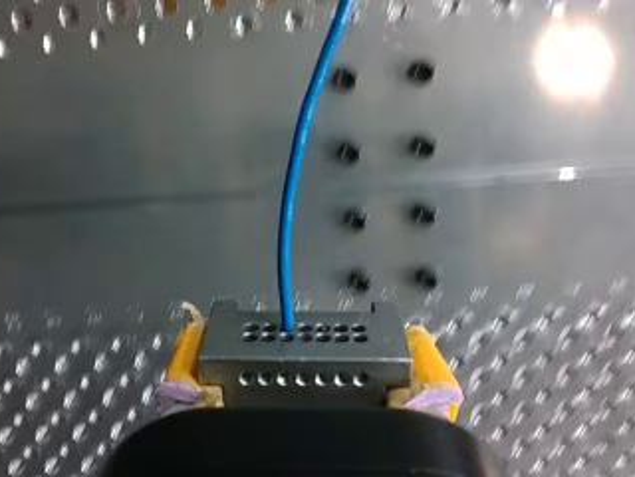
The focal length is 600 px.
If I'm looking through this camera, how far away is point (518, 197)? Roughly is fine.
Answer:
26 cm
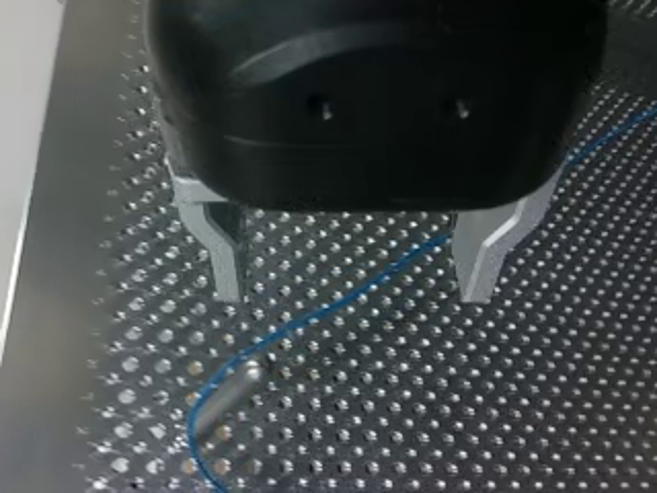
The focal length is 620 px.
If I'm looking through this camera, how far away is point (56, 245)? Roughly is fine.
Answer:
39 cm
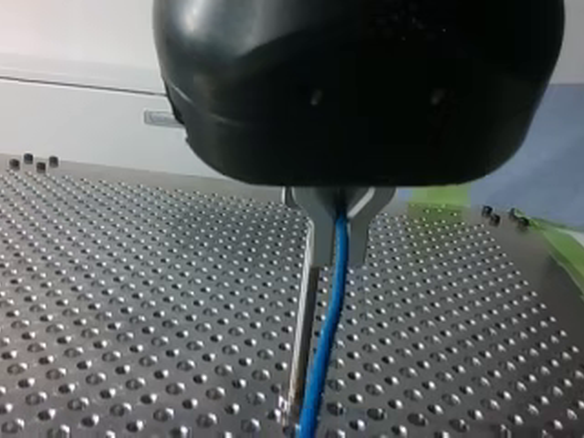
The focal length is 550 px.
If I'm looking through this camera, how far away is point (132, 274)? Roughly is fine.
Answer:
39 cm
